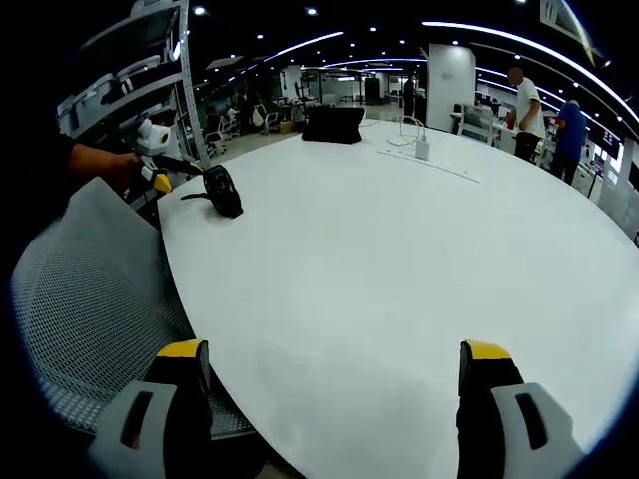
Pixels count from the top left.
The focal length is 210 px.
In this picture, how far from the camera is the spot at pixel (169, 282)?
27.5 cm or so.
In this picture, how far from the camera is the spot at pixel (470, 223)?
29.2 cm or so.
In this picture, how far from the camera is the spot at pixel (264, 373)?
15.8 cm or so.
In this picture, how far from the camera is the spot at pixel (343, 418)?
12.5 cm or so.
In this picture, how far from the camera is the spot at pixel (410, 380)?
14.3 cm or so.
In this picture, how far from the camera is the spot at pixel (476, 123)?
200.0 cm or so.
